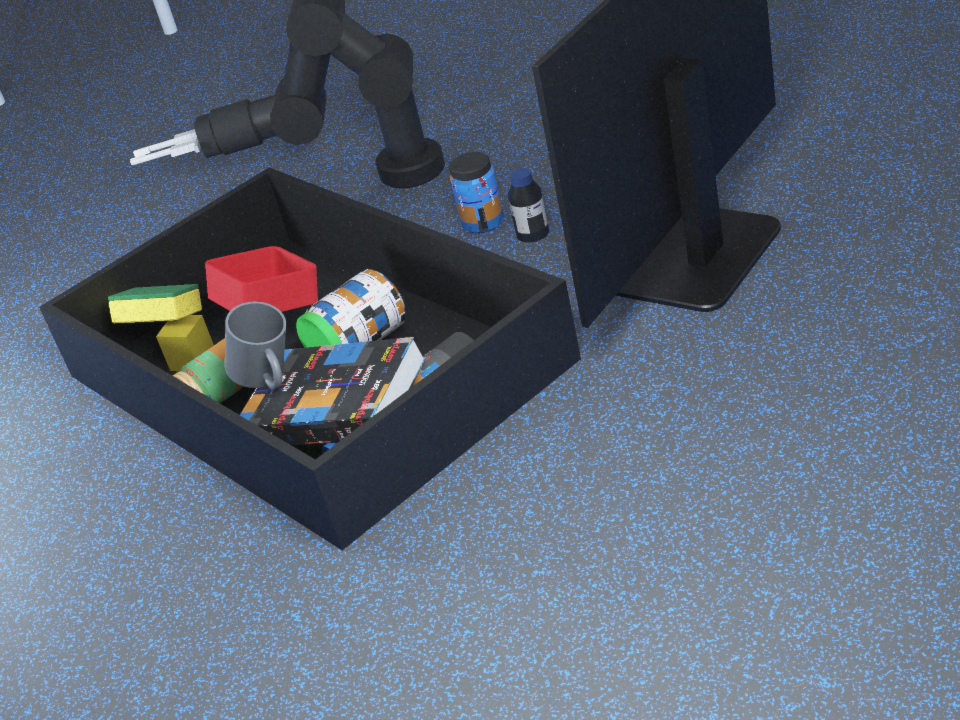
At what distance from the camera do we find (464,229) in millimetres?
2055

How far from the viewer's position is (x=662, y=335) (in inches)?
69.59

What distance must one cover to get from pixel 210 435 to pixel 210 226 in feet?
1.494

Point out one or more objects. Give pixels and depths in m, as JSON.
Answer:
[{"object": "sponge", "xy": [155, 303], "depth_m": 1.873}, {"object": "tray", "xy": [264, 290], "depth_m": 1.772}]

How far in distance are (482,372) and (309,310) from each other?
297 millimetres

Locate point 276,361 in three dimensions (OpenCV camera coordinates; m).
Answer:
(-0.239, 0.002, 1.658)

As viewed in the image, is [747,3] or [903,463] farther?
[747,3]

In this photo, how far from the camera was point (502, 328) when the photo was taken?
1.640 metres

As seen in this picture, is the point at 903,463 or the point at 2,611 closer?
the point at 903,463

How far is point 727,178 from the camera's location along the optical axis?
6.672 feet

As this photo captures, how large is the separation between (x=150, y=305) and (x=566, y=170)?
0.634 meters

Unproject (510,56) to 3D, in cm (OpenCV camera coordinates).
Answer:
(5.4, -53.8, 250.6)

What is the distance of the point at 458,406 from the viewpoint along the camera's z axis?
64.15 inches

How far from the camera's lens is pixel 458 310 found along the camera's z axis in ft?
6.195

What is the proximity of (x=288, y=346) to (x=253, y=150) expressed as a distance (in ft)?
2.034

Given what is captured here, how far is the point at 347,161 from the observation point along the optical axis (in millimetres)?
2311

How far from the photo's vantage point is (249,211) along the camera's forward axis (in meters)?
2.069

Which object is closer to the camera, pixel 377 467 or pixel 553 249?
pixel 377 467
